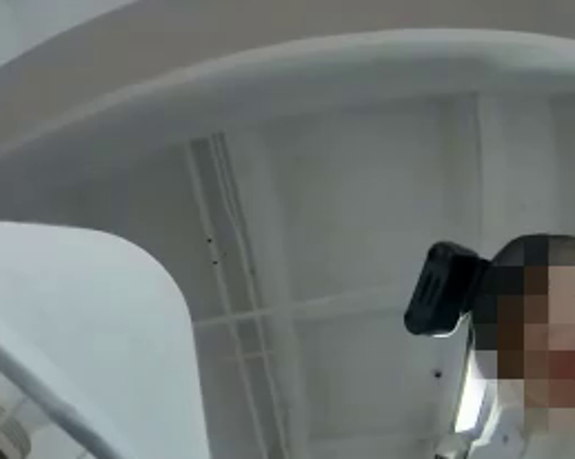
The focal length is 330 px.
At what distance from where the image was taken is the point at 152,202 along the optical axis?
2.15 m

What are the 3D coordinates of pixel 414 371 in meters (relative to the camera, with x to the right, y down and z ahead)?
(1.095, 1.111, 2.629)

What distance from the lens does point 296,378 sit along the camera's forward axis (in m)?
2.49

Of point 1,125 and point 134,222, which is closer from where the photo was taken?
point 1,125

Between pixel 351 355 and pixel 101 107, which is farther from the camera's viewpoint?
pixel 351 355

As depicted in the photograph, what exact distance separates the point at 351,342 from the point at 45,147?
2332 millimetres

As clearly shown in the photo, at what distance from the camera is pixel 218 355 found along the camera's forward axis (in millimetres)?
2385

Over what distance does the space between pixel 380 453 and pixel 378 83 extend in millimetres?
3098

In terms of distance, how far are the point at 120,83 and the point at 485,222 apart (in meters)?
2.24

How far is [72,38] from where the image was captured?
76.8 cm

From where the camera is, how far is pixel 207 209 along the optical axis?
2123 mm

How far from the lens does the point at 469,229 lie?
2.34m

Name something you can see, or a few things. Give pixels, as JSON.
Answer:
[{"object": "white shade", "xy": [3, 344]}]

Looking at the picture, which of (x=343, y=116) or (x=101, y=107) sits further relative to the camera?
(x=343, y=116)

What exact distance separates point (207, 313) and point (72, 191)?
4.322 ft

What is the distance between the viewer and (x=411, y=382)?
2658 millimetres

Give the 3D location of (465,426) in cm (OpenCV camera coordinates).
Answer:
(139.4, 134.3, 215.4)

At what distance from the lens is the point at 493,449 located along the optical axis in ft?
7.47
